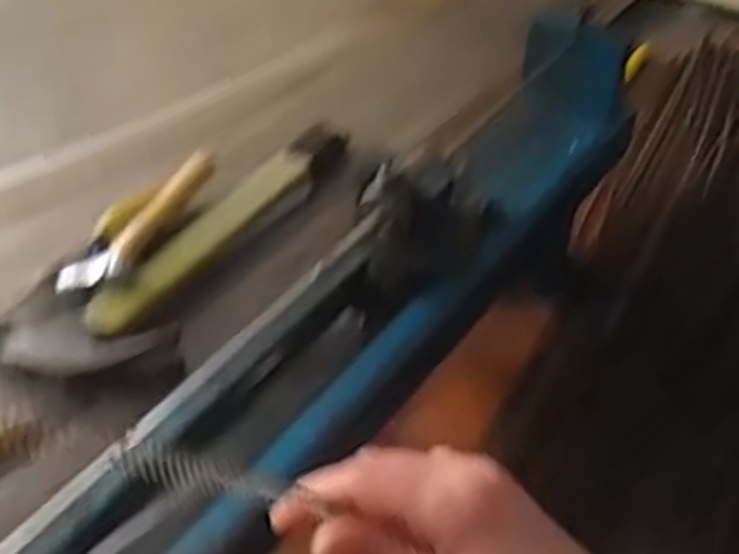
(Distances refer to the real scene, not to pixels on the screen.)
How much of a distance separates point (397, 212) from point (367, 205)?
1.6 cm

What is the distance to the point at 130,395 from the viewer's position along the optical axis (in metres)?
0.603

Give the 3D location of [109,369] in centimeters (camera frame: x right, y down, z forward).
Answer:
(-15.8, 5.6, 61.0)

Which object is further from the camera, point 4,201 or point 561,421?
point 4,201

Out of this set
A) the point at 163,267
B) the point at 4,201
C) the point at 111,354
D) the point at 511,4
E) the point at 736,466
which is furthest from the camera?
the point at 511,4

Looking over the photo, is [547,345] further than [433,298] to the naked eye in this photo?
Yes

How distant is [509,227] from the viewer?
0.625 m

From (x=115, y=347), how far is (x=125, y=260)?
0.253ft

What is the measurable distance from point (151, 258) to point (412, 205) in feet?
0.792

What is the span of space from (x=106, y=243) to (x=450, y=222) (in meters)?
0.270

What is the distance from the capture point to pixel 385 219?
0.543 metres

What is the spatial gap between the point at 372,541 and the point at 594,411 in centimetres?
26.1

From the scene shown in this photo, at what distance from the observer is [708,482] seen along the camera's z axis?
1.818 feet

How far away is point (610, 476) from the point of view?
0.605 metres

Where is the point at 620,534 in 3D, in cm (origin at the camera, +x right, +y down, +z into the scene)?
(14.6, 14.9, 59.7)

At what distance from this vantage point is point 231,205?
0.759m

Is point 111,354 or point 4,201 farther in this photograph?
point 4,201

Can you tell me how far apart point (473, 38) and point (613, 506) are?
602 millimetres

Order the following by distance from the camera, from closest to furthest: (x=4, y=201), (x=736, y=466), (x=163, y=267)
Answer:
(x=736, y=466), (x=163, y=267), (x=4, y=201)

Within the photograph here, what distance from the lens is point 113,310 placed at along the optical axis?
2.119 feet

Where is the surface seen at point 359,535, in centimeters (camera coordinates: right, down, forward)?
(-0.4, 10.0, 39.3)

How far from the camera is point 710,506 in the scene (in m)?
0.552

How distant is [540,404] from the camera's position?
65.4cm
